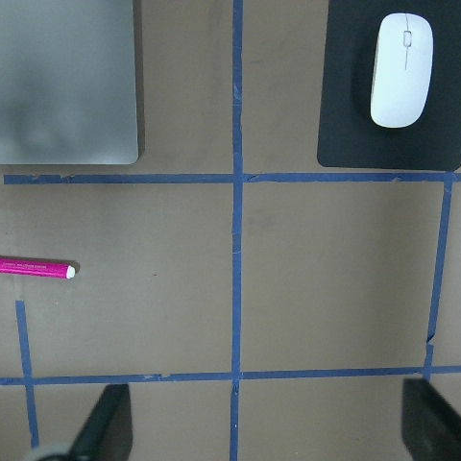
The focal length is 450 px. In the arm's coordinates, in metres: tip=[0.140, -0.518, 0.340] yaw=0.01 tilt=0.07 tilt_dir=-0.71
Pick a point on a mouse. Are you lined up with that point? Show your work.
Mouse: at (404, 47)
Going straight down, the gripper lands at: (226, 234)
Error right in the image ≈ 0.184 m
Error up in the image ≈ 0.191 m
Image right, in the arm's axes = (cos(yaw), sin(yaw)) = (cos(0.01), sin(0.01)) = (1.000, 0.010)
Image up, in the arm's axes = (-sin(yaw), cos(yaw)) = (-0.010, 1.000)
Move = error right × image right + error up × image up = 0.184 × (1.000, 0.010) + 0.191 × (-0.010, 1.000) = (0.182, 0.193) m
Goal = tip + move = (0.140, -0.518) + (0.182, 0.193) = (0.322, -0.325) m
Distance to move = √(0.182² + 0.193²) = 0.265 m
Lined up (within 0.02 m)? 0.265 ≥ 0.02, so no
